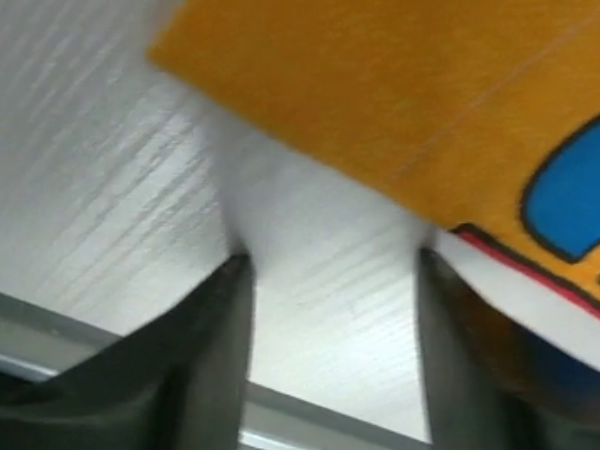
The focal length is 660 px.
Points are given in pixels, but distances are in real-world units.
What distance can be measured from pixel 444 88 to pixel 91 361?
0.066 m

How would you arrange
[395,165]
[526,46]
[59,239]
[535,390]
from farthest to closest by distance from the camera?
[59,239], [395,165], [526,46], [535,390]

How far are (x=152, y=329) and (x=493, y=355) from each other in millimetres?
49

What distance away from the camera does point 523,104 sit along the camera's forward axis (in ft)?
0.347

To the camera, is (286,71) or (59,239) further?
(59,239)

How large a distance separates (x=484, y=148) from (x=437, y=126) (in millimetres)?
10

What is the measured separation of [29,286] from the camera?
6.14 inches

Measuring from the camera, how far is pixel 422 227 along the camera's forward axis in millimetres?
135

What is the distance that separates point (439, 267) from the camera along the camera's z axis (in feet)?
0.416

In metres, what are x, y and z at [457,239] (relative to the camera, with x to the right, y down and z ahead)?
(0.033, 0.003, 0.137)

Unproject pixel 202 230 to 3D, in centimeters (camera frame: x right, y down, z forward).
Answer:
(-2.0, 0.1, 13.8)

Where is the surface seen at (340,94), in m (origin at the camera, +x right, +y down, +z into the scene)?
(0.007, -0.021, 0.106)

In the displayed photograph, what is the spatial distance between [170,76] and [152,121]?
1.1 cm

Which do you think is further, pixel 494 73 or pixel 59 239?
pixel 59 239

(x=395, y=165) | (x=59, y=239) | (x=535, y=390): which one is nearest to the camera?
(x=535, y=390)

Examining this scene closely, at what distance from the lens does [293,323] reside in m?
0.169

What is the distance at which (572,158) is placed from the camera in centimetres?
11.6

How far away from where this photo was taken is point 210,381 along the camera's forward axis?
9.4cm

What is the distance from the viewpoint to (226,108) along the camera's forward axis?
0.359ft

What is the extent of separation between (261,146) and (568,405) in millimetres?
70

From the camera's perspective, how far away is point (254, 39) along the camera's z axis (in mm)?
98

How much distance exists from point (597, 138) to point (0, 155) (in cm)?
10.6

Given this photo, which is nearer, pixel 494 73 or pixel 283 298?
pixel 494 73
